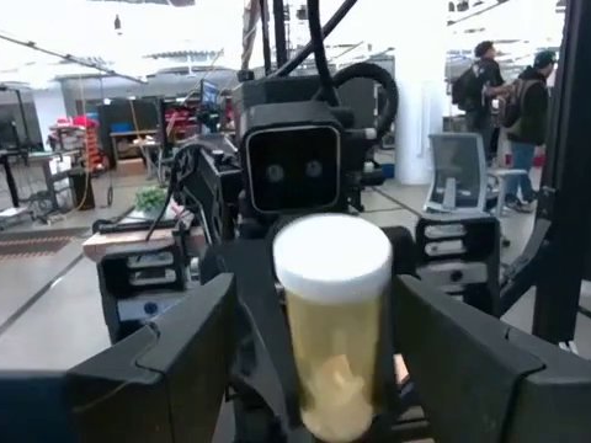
1. Find the distance between the white cap seen at 330,247 and the camera. (in cm) A rough figure will do. Say it as you would aloud.
Ten centimetres.
